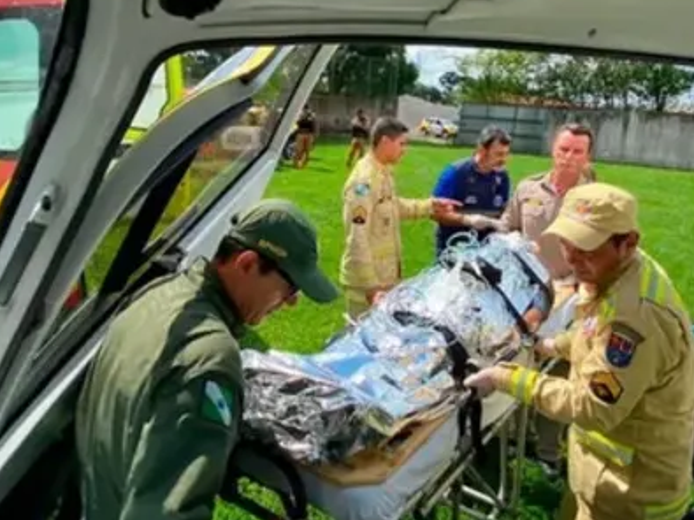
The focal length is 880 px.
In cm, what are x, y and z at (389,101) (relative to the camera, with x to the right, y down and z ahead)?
(57, -212, 1185)

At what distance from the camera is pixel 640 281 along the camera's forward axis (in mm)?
2908

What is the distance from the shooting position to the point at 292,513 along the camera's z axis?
7.74 ft

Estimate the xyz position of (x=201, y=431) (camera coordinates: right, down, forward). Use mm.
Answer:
(-316, 373, 1925)

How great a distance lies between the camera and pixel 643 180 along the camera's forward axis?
18015 mm

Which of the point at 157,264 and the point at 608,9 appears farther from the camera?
the point at 157,264

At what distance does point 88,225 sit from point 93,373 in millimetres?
426

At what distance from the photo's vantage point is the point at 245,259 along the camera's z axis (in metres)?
2.22

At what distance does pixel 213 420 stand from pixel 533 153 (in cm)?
1642

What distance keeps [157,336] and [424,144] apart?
1681 cm

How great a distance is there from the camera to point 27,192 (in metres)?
1.96

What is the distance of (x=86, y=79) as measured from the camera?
1846mm

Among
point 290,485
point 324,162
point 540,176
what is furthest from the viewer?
point 324,162

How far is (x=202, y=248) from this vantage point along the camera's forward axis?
12.6ft

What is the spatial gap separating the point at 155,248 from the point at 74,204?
4.97 feet

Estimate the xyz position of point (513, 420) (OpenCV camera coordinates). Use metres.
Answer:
(0.87, 0.84, 4.60)

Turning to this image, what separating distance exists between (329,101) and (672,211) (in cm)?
925

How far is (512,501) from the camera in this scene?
445cm

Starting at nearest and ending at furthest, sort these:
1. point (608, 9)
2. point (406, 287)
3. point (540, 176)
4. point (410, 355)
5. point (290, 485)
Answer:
point (608, 9) < point (290, 485) < point (410, 355) < point (406, 287) < point (540, 176)

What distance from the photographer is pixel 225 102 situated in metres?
2.59

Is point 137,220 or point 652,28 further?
point 137,220

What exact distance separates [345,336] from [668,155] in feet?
58.5

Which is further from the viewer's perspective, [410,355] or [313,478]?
[410,355]
